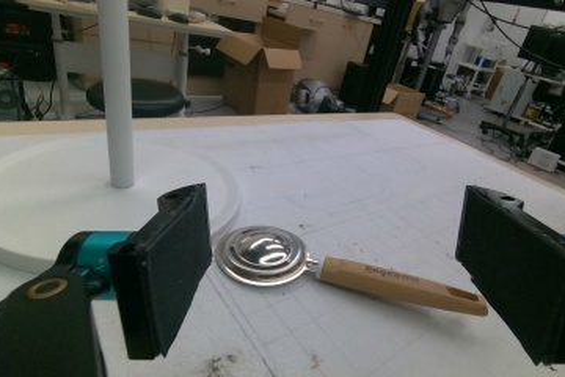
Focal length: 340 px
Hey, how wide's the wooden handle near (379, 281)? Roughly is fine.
2 centimetres
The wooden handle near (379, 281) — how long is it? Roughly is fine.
12 centimetres
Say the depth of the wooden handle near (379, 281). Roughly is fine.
25 centimetres
